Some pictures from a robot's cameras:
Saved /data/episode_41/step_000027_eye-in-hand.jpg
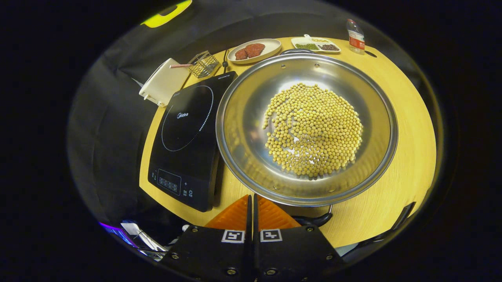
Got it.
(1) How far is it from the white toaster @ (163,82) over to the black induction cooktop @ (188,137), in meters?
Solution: 0.338
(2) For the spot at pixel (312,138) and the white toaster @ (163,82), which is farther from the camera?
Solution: white toaster @ (163,82)
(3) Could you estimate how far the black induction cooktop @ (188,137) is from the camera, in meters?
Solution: 0.241
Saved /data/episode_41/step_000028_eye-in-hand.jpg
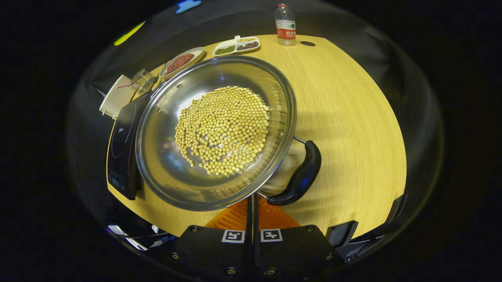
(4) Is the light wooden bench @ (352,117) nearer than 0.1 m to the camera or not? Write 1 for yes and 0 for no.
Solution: 0
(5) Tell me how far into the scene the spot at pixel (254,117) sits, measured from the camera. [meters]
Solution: 0.190
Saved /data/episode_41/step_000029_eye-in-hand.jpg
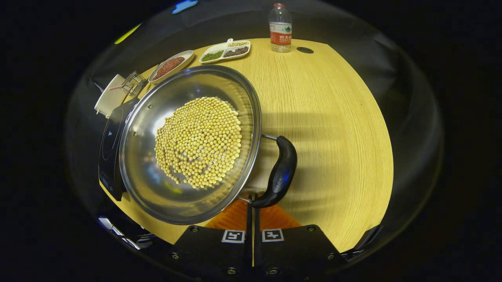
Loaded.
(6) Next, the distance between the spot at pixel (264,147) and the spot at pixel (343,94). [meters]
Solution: 0.219
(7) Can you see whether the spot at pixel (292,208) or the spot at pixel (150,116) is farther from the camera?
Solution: spot at pixel (150,116)
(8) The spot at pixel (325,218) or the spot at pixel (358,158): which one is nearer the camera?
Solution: spot at pixel (325,218)
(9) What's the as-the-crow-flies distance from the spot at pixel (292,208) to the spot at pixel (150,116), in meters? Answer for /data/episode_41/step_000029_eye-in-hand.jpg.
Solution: 0.335
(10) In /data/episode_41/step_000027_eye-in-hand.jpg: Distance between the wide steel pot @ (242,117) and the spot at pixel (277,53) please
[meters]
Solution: 0.313
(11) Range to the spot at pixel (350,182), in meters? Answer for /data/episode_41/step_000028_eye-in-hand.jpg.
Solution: 0.150
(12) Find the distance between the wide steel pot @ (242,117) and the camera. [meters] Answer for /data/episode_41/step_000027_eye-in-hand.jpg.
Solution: 0.209
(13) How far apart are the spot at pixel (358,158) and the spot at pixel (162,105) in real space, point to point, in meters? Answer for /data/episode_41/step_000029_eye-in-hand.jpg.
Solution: 0.397
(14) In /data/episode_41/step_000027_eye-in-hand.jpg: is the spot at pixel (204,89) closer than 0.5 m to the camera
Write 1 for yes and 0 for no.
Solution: 1
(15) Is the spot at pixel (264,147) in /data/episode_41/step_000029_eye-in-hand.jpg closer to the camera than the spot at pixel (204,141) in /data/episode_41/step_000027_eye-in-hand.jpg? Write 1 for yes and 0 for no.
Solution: 1
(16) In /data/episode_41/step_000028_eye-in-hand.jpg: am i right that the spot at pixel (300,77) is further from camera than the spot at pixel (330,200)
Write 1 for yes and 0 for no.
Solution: 1
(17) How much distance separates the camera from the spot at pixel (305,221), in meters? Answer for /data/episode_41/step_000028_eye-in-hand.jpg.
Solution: 0.148
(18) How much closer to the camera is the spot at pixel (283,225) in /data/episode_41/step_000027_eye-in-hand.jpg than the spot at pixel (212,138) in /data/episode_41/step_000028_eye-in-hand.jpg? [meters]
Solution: 0.118
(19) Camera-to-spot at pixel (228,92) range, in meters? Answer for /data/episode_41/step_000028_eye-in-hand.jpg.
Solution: 0.217
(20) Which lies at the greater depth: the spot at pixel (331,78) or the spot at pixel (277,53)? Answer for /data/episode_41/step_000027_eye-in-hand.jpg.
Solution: spot at pixel (277,53)
